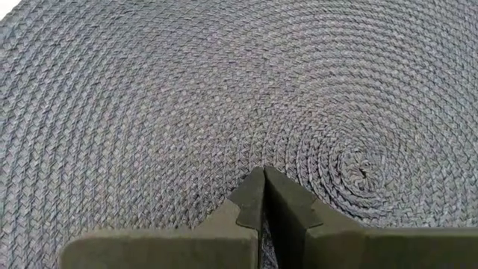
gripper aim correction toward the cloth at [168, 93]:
left 4.4 centimetres and up 3.6 centimetres
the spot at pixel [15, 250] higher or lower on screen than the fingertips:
lower
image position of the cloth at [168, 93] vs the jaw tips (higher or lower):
higher
